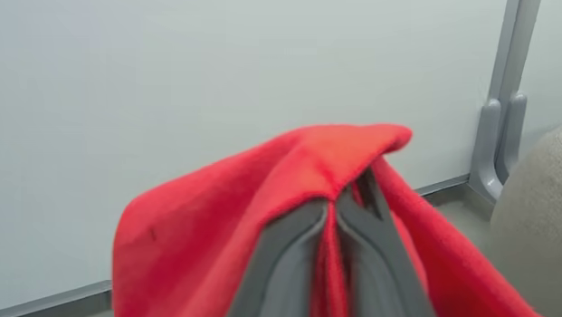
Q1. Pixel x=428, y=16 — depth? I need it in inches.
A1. 24.8 inches, roughly.

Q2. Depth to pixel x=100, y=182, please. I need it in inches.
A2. About 22.9 inches.

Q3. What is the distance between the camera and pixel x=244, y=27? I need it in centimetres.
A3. Approximately 54.3 centimetres.

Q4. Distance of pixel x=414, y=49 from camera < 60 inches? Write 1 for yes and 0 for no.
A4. 1

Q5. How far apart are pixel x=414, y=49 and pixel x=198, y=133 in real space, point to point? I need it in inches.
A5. I'd say 13.5 inches.

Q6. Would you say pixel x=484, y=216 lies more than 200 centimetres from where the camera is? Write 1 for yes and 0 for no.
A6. 0

